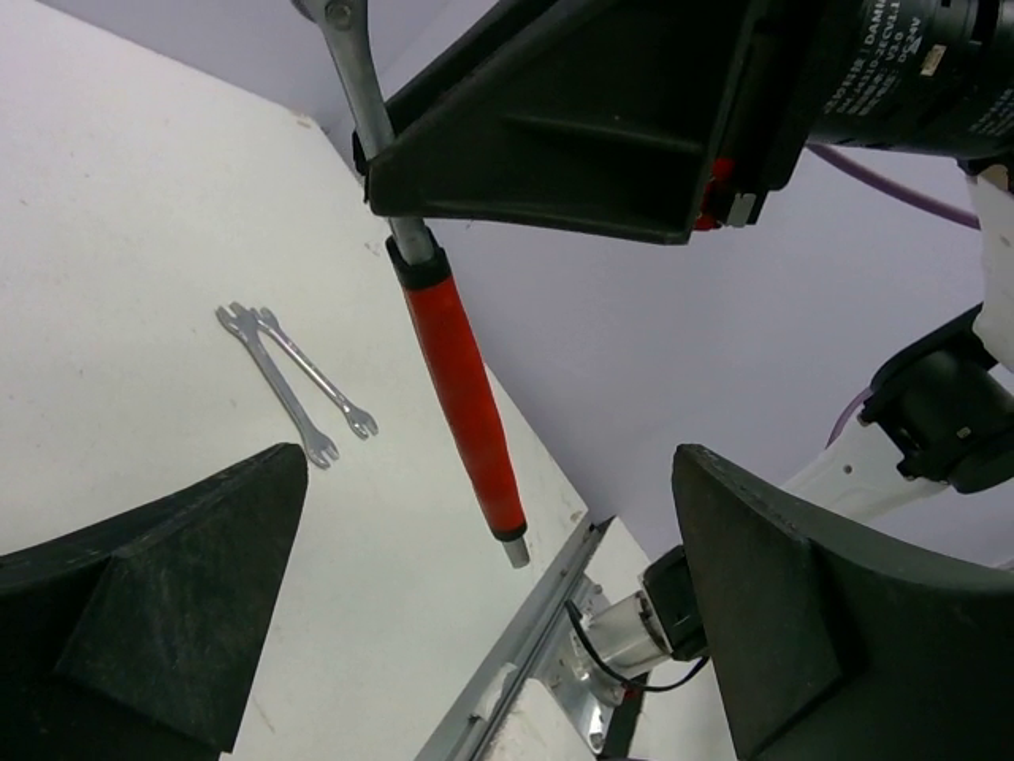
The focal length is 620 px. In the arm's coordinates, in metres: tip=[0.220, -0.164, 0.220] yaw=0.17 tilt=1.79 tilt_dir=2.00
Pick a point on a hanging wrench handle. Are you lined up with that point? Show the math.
Hanging wrench handle: pixel (463, 403)
Going straight down, the gripper lands: below the picture
Offset right in the picture ≈ -0.002 m
Offset up in the picture ≈ 0.031 m
Picture right, in the arm's axes = (cos(yaw), sin(yaw)) = (cos(0.17), sin(0.17)) = (0.986, 0.169)
Picture up, in the arm's axes = (-sin(yaw), cos(yaw)) = (-0.169, 0.986)
Move = offset right · picture right + offset up · picture up = -0.002 · (0.986, 0.169) + 0.031 · (-0.169, 0.986) = (-0.007, 0.030) m
Goal = tip + move = (0.220, -0.164) + (-0.007, 0.030) = (0.213, -0.134) m
Distance to move = √((-0.007)² + 0.030²) = 0.031 m
Lined up (within 0.02 m)? 0.031 ≥ 0.02, so no
